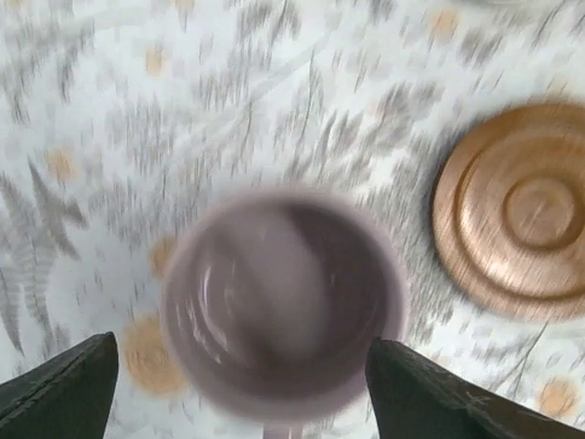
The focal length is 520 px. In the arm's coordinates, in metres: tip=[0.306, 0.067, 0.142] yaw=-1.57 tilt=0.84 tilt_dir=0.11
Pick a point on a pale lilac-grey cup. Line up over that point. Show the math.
Pale lilac-grey cup: at (259, 324)
Going straight down, the gripper lands at: (262, 327)
Gap right in the image ≈ -0.001 m
Gap up in the image ≈ 0.001 m
Image right, in the arm's axes = (cos(yaw), sin(yaw)) = (cos(-1.57), sin(-1.57)) = (0.001, -1.000)
Image up, in the arm's axes = (-sin(yaw), cos(yaw)) = (1.000, 0.001)
Move = gap right × image right + gap up × image up = -0.001 × (0.001, -1.000) + 0.001 × (1.000, 0.001) = (0.001, 0.001) m
Target = tip + move = (0.306, 0.067) + (0.001, 0.001) = (0.307, 0.068) m
Distance to move = √(0.001² + 0.001²) = 0.001 m
Lined up already (within 0.02 m)? 0.001 < 0.02, so yes
